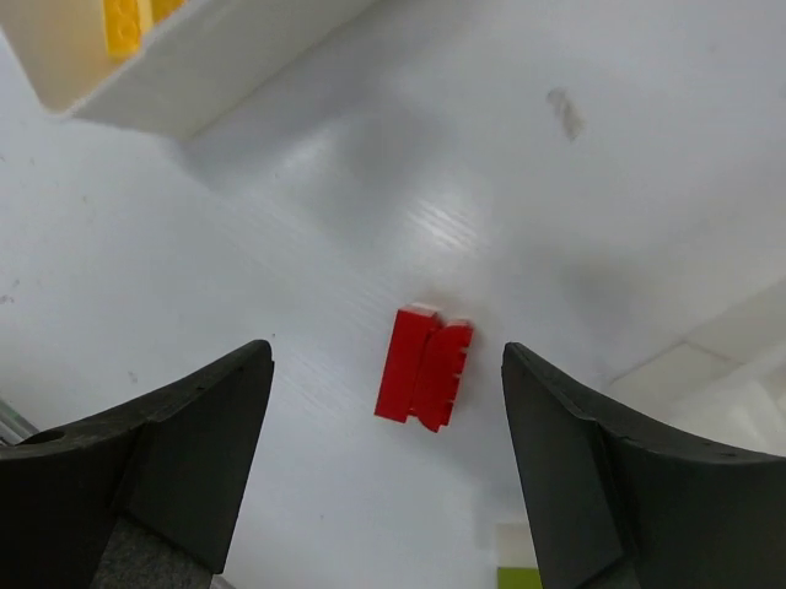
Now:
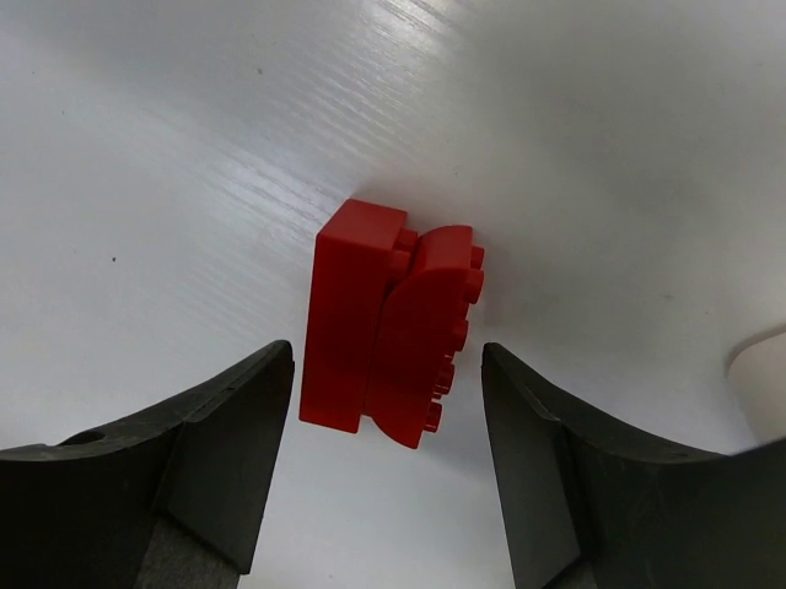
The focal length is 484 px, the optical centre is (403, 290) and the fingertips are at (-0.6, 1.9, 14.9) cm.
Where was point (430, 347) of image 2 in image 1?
[447, 370]
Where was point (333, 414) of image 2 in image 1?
[393, 411]
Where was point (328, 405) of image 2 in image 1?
[391, 406]
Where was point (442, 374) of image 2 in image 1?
[452, 387]
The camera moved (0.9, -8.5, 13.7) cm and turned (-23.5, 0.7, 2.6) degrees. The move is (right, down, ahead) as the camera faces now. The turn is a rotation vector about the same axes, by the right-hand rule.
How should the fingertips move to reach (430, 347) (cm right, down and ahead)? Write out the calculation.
Match in image 1: (447, 370)
Lens distortion: small
With the camera's turn undone = (447, 370) rotated by (23.5, -0.7, -2.6) degrees = (441, 166)
Parallax in y = 166 - 347 = -181 px
Pixels from centre = 166 - 290 = -124 px
Depth = (focal length × move down - pixels from centre × move ahead) / parallax = (484 × (-8.5) - (-124) × 13.7) / (-181) = (-4114 - (-1698.8)) / (-181) = -2415.2 / (-181) = 13.3 cm
Right of the camera = (x - centre x) × depth / focal length = (430 - 403) × 13.3 / 484 = 0.7 cm
Down from the camera = (y - centre y) × depth / focal length = (347 - 290) × 13.3 / 484 = 1.6 cm
Offset = (right, down, depth) - fingertips = (0.7, 1.6, 13.3) - (-0.6, 1.9, 14.9) = (1.3, -0.3, -1.6) cm
Between the fingers? maybe
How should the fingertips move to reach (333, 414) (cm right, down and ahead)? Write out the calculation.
Match in image 1: (393, 411)
Lens distortion: small
With the camera's turn undone = (393, 411) rotated by (23.5, -0.7, -2.6) degrees = (388, 210)
Parallax in y = 210 - 414 = -204 px
Pixels from centre = 210 - 290 = -80 px
Depth = (focal length × move down - pixels from centre × move ahead) / parallax = (484 × (-8.5) - (-80) × 13.7) / (-204) = (-4114 - (-1096)) / (-204) = -3018 / (-204) = 14.8 cm
Right of the camera = (x - centre x) × depth / focal length = (333 - 403) × 14.8 / 484 = -2.1 cm
Down from the camera = (y - centre y) × depth / focal length = (414 - 290) × 14.8 / 484 = 3.8 cm
Offset = (right, down, depth) - fingertips = (-2.1, 3.8, 14.8) - (-0.6, 1.9, 14.9) = (-1.5, 1.9, -0.1) cm
Between the fingers? maybe
